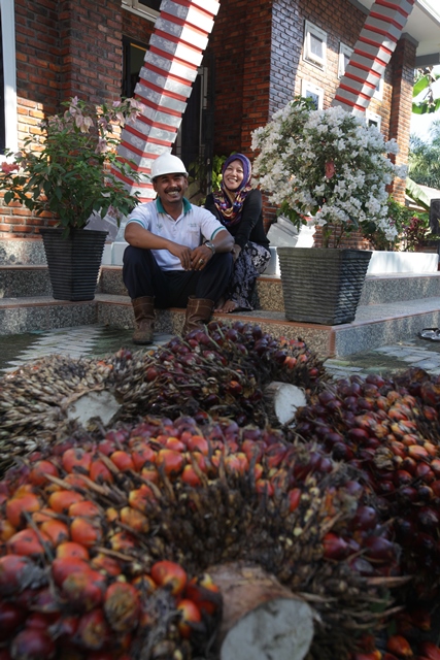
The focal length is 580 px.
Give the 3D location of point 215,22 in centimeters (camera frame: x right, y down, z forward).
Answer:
(-7, -541, 1021)

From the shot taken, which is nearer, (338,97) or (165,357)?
(165,357)

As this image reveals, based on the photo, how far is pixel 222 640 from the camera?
2.10ft

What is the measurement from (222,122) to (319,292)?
278 inches

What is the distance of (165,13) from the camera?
6.74m

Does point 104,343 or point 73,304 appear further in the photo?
point 73,304

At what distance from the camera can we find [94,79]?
717 cm

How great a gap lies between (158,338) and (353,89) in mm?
7023

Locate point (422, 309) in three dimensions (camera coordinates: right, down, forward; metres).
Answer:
(2.11, -0.21, 6.04)

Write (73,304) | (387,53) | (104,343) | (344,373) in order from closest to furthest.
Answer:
(344,373)
(104,343)
(73,304)
(387,53)

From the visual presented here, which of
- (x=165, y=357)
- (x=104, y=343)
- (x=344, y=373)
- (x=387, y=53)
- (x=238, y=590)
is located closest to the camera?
(x=238, y=590)

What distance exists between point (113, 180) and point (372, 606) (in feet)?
16.7

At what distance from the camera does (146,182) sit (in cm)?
691

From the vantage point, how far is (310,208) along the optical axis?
4039mm

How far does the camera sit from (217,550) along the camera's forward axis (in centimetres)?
77

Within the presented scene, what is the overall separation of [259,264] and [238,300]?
0.47 meters

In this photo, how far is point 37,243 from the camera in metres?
6.48

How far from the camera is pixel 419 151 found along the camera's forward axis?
154 feet

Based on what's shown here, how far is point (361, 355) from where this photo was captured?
4.41 meters

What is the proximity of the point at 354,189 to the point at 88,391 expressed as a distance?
2.98 m

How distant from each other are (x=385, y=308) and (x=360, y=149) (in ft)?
8.07

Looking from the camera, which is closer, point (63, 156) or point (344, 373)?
point (344, 373)

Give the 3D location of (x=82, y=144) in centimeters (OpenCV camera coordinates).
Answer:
(-129, -175, 548)
